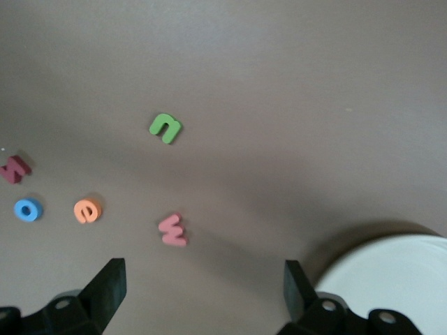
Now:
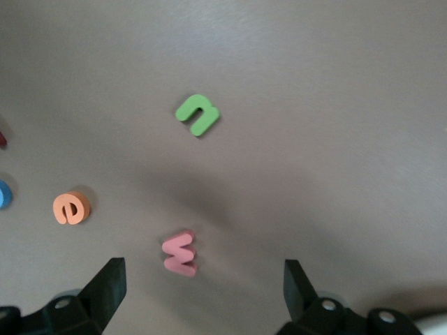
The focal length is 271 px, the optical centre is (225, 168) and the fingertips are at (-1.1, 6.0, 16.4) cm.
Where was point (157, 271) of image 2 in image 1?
[157, 246]
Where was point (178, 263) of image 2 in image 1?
[172, 238]
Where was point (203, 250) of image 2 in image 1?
[190, 226]
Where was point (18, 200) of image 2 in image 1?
[47, 211]
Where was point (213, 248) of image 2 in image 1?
[197, 223]
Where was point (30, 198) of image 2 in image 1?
[56, 208]
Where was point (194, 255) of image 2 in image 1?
[183, 230]
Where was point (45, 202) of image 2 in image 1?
[67, 209]
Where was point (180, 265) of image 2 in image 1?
[174, 239]
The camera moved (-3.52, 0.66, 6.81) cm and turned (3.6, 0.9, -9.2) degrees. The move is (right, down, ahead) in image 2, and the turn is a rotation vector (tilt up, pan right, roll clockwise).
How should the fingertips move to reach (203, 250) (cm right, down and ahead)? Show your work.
Match in image 1: (190, 226)
Lens distortion: small
Without the rotation = (190, 226) rotated by (-3.6, -0.9, 9.2) degrees = (175, 237)
Disparity in x = 175 - 203 = -28 px
Pixels from centre = 175 - 225 = -50 px
Depth = (focal length * move right - pixels from centre * move ahead) / disparity = (271 * (-3.52) - (-50) * 6.81) / (-28) = (-953.92 - (-340.5)) / (-28) = -613.42 / (-28) = 21.9 cm
Right of the camera = (x - centre x) * depth / focal length = (203 - 225) * 21.9 / 271 = -1.8 cm
Down from the camera = (y - centre y) * depth / focal length = (250 - 168) * 21.9 / 271 = 6.6 cm
From the fingertips = (right, down, depth) - fingertips = (-1.8, 6.6, 21.9) - (-1.1, 6.0, 16.4) = (-0.7, 0.6, 5.5) cm
Is that point where the fingertips would close? no
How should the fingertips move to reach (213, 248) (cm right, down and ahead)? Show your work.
Match in image 1: (197, 223)
Lens distortion: small
Without the rotation = (197, 223) rotated by (-3.6, -0.9, 9.2) degrees = (182, 235)
Disparity in x = 182 - 213 = -31 px
Pixels from centre = 182 - 225 = -43 px
Depth = (focal length * move right - pixels from centre * move ahead) / disparity = (271 * (-3.52) - (-43) * 6.81) / (-31) = (-953.92 - (-292.83)) / (-31) = -661.09 / (-31) = 21.3 cm
Right of the camera = (x - centre x) * depth / focal length = (213 - 225) * 21.3 / 271 = -0.9 cm
Down from the camera = (y - centre y) * depth / focal length = (248 - 168) * 21.3 / 271 = 6.3 cm
From the fingertips = (right, down, depth) - fingertips = (-0.9, 6.3, 21.3) - (-1.1, 6.0, 16.4) = (0.2, 0.3, 4.9) cm
Is that point where the fingertips would close? no
